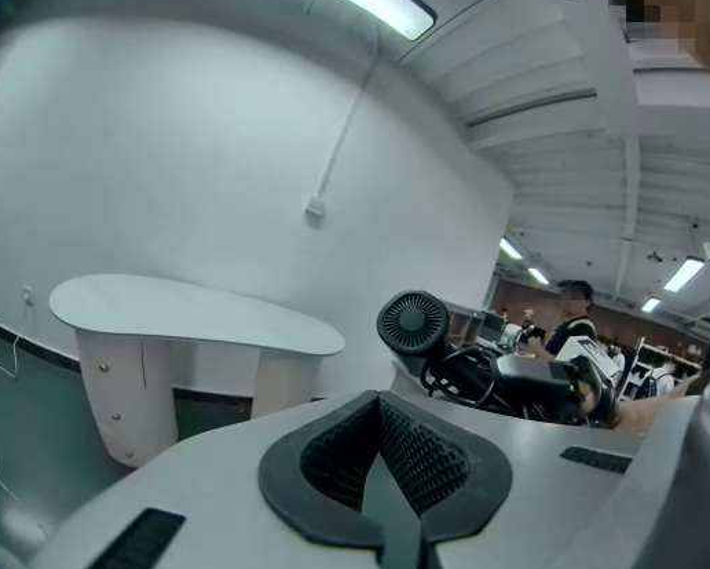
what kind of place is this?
a big indoor workshop or lab-like room

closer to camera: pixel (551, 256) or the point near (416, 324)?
The point near (416, 324)

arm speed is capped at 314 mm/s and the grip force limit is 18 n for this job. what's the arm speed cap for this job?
the arm speed is capped at 314 mm/s.

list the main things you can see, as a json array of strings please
["black gripper jaws", "white desk with round knobs", "black device with round grille", "black cables", "person in a dark cap", "ceiling lights", "shelves", "white wall"]

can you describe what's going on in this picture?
a dark gripper with textured inner pads is at the front, in a large room with white walls and a green floor. a white desk with rounded ends stands by the wall, and a black device with a round grille and cables is to its right. further back there's a person in a dark cap, along with shelves and ceiling lights.

